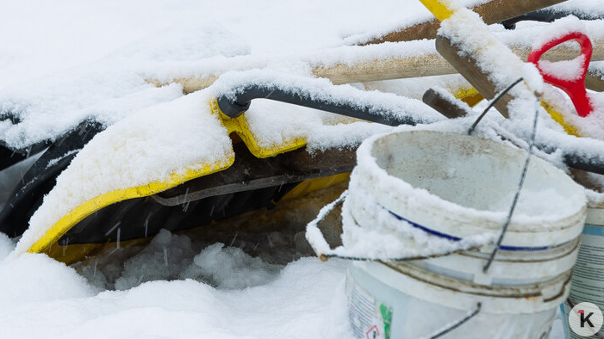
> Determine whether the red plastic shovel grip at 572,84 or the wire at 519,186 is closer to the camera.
wire
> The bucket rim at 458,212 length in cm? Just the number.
28.2
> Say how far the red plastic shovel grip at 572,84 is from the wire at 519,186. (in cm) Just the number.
39.8
